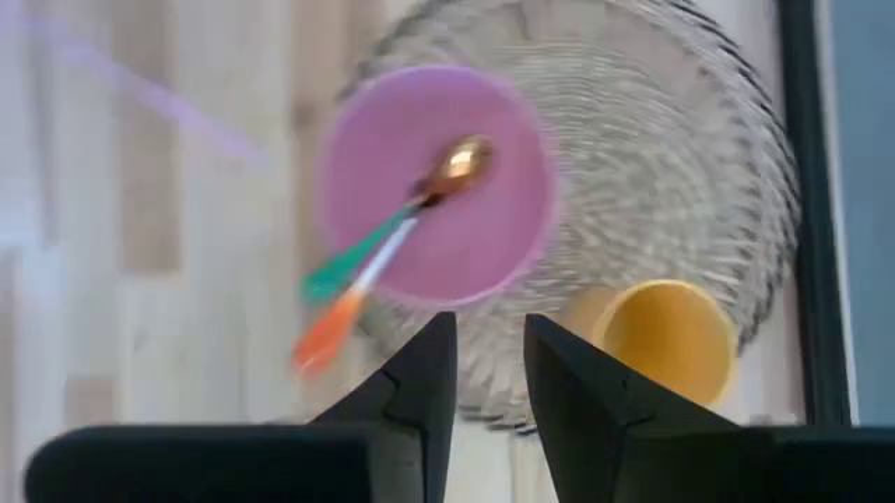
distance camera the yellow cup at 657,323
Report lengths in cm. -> about 29.0 cm
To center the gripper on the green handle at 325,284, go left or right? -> left
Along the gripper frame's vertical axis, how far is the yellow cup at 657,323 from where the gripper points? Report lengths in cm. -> down by 8.9 cm
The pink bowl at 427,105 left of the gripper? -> yep
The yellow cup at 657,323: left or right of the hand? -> right
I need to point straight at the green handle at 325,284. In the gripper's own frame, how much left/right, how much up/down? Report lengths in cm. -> left by 8.5 cm, then down by 5.8 cm
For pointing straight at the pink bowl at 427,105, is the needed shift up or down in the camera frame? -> up
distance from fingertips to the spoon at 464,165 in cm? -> about 22.9 cm
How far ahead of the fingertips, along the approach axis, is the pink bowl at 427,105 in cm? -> about 22.2 cm
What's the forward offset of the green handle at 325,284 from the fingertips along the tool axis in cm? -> about 15.1 cm
